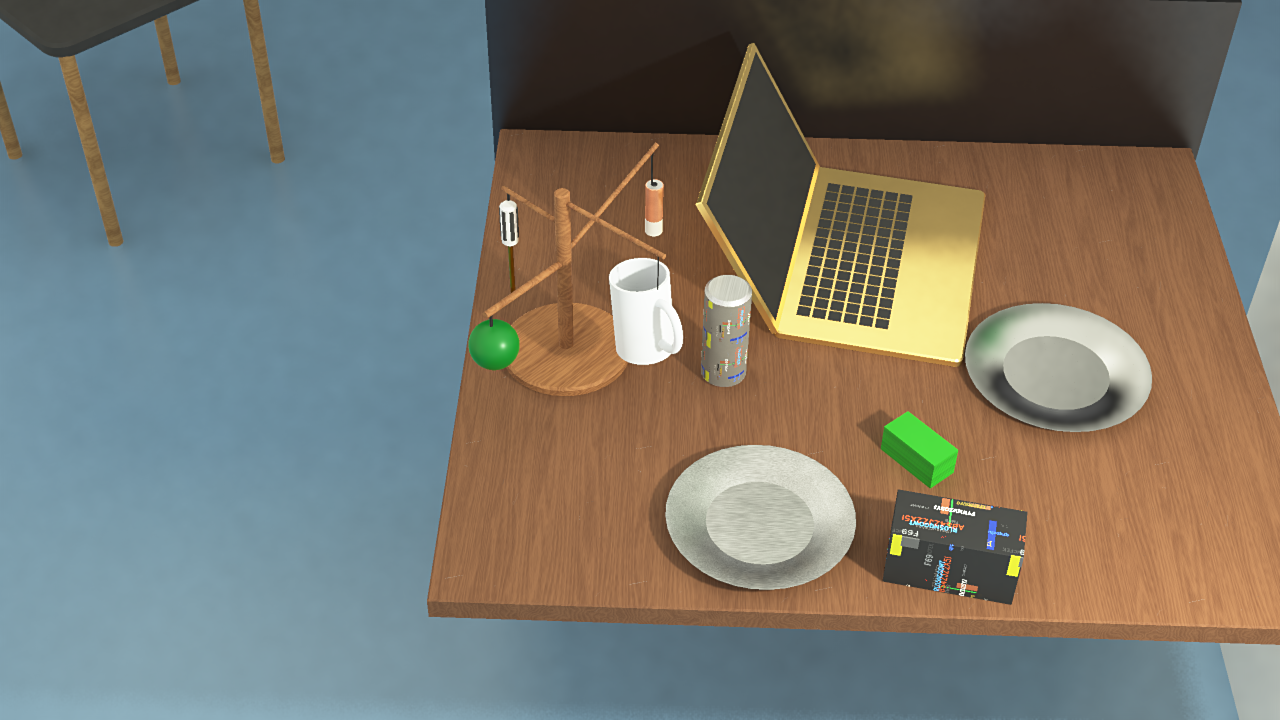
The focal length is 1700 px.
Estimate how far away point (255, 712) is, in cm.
251.1
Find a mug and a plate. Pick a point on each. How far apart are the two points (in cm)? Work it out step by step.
Mug: at (643, 312), depth ≈ 183.5 cm
Plate: at (760, 517), depth ≈ 182.8 cm
Difference in the image plane ≈ 25.4 cm
Depth difference = 183.5 − 182.8 = 0.7 cm
Straight-line distance = √(difference in the image plane² + depth difference²) = √(25.4² + 0.7²) = 25.4 cm
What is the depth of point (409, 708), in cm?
251.9
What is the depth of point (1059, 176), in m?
2.268
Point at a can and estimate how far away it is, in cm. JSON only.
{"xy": [725, 330], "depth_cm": 190.8}
